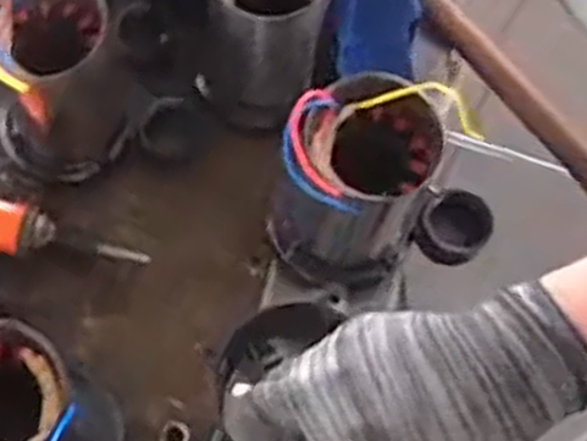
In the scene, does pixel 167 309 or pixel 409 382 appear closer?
pixel 409 382

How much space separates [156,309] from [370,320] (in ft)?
1.00

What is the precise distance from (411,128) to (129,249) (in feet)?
0.81

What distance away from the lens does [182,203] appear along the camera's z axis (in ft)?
2.66

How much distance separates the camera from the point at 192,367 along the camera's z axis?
739 mm

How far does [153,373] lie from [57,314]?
0.10 meters

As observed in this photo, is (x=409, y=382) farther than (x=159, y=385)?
No

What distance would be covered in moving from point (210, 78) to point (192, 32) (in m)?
0.04

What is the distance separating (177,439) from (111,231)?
0.607ft

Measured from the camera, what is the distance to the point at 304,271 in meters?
0.75

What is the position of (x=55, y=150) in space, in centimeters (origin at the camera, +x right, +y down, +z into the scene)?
(-19.5, -5.7, 75.6)

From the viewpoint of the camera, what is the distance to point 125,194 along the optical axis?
0.80m

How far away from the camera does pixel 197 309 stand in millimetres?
761

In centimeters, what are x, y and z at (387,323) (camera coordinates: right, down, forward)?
(4.6, 5.1, 48.4)

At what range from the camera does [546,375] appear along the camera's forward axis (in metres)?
0.45

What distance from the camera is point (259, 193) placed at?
0.82 meters

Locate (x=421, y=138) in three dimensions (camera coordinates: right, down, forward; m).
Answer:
(0.086, -0.056, 0.669)

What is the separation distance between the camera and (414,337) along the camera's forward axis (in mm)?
471

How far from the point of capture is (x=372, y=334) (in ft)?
1.57
